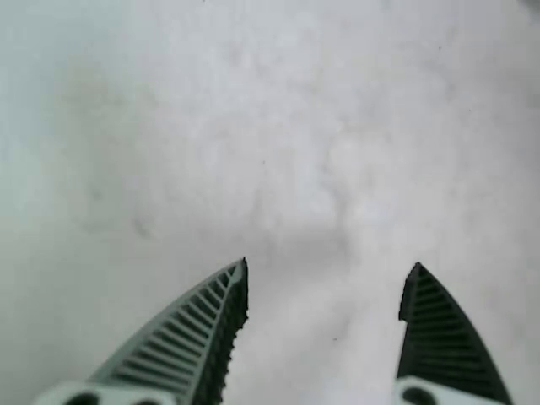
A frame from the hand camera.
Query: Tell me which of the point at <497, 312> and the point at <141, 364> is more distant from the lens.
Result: the point at <497, 312>
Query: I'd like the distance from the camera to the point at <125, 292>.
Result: 6.0 inches
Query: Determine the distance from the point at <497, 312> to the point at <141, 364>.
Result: 4.6 inches
